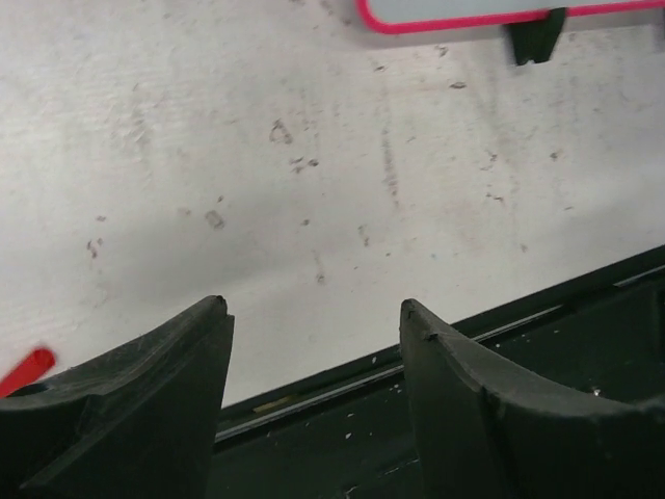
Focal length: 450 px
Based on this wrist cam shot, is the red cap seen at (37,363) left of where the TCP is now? Yes.
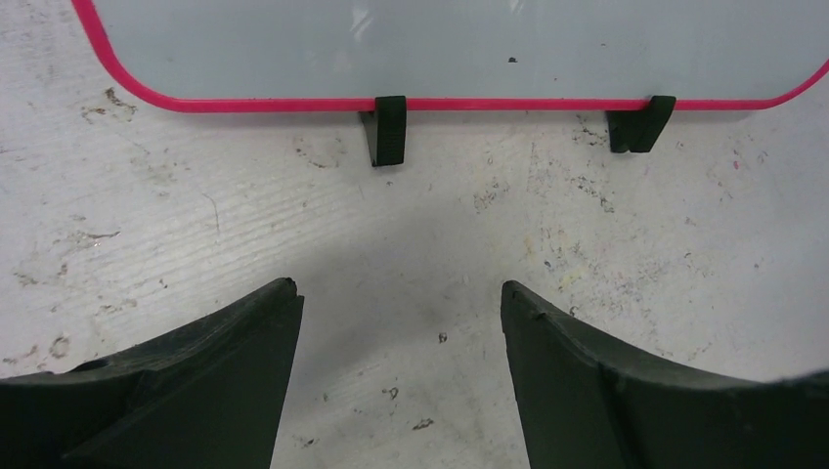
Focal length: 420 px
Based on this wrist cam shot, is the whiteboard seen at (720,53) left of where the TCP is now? No.
